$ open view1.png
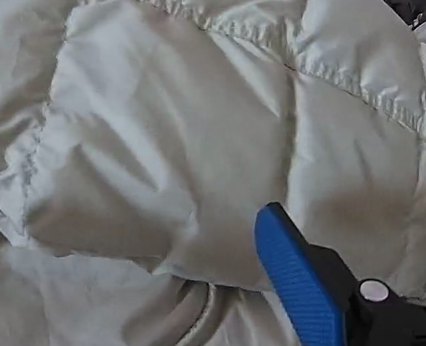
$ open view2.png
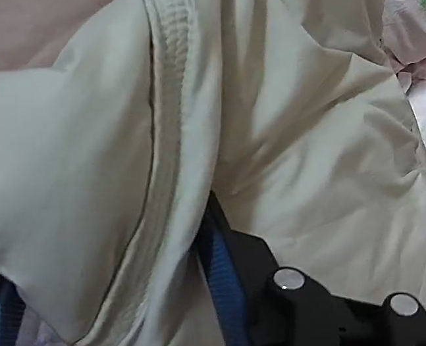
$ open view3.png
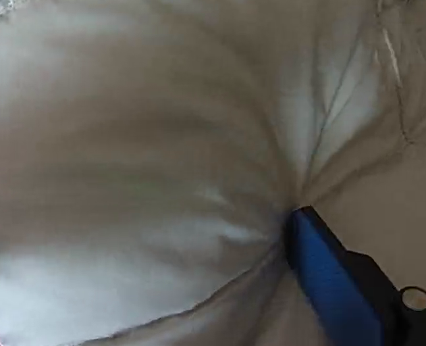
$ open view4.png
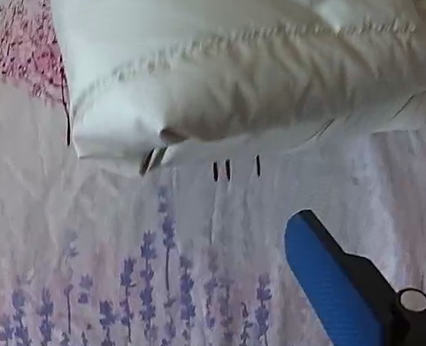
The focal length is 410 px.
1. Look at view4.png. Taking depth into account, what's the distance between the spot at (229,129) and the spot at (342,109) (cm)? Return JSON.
{"result_cm": 5.9}
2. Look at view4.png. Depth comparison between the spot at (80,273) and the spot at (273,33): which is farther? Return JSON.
{"result": "spot at (80,273)"}
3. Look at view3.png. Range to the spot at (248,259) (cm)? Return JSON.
{"result_cm": 10.3}
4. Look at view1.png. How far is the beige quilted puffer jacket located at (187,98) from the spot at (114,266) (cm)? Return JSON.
{"result_cm": 7.0}
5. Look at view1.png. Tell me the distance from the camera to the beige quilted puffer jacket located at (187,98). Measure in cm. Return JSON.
{"result_cm": 14.8}
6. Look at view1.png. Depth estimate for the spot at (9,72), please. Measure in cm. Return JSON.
{"result_cm": 13.1}
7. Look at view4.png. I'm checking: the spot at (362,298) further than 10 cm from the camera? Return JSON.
{"result": false}
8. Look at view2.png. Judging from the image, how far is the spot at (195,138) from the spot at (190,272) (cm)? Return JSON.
{"result_cm": 3.8}
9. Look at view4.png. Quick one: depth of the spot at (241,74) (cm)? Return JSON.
{"result_cm": 14.2}
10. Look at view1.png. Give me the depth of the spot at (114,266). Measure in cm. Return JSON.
{"result_cm": 15.1}
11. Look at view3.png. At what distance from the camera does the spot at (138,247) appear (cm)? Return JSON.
{"result_cm": 8.8}
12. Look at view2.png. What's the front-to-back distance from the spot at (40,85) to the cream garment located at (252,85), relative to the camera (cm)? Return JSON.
{"result_cm": 4.4}
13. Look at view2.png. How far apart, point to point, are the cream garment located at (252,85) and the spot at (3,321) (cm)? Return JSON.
{"result_cm": 10.5}
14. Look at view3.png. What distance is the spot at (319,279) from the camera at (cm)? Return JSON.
{"result_cm": 9.9}
